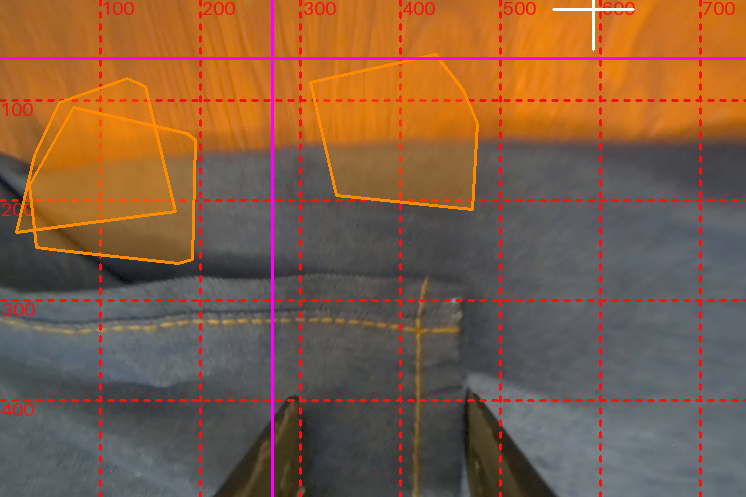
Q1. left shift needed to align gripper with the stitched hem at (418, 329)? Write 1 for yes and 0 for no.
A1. 0

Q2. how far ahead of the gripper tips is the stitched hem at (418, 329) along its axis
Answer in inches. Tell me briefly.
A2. About 0.5 inches along the axis.

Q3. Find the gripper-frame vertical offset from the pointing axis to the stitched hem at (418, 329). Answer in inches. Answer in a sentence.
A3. That's 0.7 inches up, gripper frame.

